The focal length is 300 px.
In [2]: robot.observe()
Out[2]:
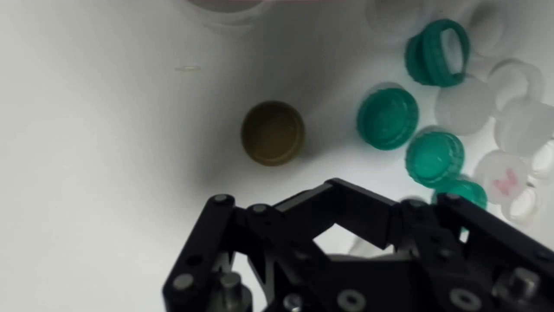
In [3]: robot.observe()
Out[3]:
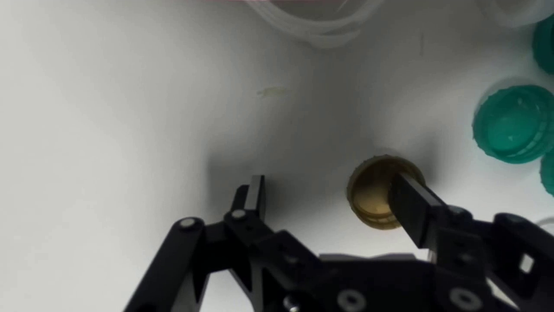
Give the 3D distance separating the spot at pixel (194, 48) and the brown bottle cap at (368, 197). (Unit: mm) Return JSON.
{"value_mm": 120}

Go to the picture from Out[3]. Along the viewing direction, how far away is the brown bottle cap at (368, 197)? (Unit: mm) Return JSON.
{"value_mm": 164}

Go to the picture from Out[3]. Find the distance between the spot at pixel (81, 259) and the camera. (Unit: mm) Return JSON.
{"value_mm": 164}

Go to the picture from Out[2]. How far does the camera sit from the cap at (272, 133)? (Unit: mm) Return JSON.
{"value_mm": 187}

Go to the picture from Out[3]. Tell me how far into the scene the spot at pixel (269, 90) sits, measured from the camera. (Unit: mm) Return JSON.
{"value_mm": 152}

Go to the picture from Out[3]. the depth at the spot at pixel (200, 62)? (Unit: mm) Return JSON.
{"value_mm": 148}

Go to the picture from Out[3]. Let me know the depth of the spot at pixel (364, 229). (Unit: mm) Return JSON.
{"value_mm": 168}

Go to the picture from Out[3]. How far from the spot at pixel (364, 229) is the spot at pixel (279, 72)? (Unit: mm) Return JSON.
{"value_mm": 98}

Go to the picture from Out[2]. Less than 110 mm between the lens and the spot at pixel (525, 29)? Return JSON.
{"value": false}

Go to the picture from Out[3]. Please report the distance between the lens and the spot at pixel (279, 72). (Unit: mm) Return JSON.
{"value_mm": 150}

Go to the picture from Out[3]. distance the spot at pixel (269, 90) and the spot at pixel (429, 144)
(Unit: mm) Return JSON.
{"value_mm": 92}

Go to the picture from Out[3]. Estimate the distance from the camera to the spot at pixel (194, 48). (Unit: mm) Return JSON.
{"value_mm": 146}

